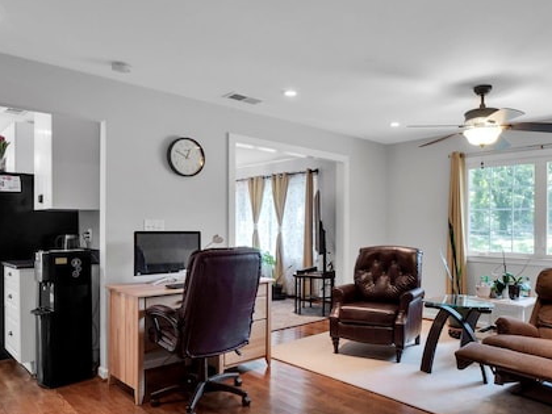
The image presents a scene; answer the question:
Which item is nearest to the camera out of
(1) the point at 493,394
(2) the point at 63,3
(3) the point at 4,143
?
(2) the point at 63,3

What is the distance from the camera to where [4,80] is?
11.3ft

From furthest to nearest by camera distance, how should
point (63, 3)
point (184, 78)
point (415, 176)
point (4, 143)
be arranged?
1. point (415, 176)
2. point (4, 143)
3. point (184, 78)
4. point (63, 3)

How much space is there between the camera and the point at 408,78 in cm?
352

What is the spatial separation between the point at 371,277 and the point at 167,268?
2.10m

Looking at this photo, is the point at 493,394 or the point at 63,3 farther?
the point at 493,394

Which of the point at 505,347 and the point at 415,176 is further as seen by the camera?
the point at 415,176

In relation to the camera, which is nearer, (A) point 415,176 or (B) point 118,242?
(B) point 118,242

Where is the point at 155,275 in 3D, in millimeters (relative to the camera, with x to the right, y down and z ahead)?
(-1025, 590, 4011)

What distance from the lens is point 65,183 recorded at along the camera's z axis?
3.83 m

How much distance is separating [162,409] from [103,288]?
1.17 metres

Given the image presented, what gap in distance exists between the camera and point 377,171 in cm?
644

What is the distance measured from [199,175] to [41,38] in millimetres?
1755

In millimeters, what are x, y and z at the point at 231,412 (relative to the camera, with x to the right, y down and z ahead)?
(-284, 1397, 3106)

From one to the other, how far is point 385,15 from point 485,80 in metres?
1.51

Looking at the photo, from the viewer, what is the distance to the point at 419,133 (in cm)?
576

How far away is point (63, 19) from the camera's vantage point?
279cm

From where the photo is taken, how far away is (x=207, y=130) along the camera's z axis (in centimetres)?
451

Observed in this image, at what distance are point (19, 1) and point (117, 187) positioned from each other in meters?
1.65

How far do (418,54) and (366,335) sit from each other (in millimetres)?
2587

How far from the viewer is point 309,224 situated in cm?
712

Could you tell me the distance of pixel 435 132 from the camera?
558 centimetres

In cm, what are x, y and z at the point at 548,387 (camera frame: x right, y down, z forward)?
(202, 134, 306)
